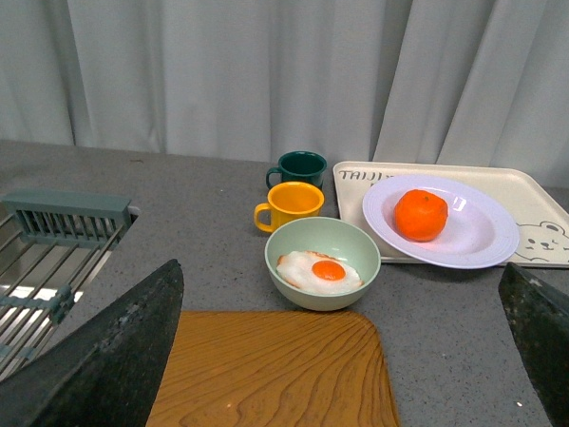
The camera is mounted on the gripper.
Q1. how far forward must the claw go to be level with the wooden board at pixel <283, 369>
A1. About 15.6 cm

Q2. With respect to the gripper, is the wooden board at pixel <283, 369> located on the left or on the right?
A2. Left

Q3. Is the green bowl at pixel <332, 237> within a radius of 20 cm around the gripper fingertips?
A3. No

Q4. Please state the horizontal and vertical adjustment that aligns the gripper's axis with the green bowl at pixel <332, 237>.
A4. 2.9 cm to the right / 21.8 cm down

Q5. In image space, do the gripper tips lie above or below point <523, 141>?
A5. Below

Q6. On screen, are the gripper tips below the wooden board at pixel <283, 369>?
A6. No

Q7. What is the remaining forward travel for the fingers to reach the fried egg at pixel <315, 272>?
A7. About 27.4 cm

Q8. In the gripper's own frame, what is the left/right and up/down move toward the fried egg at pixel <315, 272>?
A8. 0.5 cm to the right / 23.0 cm down

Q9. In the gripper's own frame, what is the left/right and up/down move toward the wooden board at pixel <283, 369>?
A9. 2.9 cm to the left / 25.1 cm down

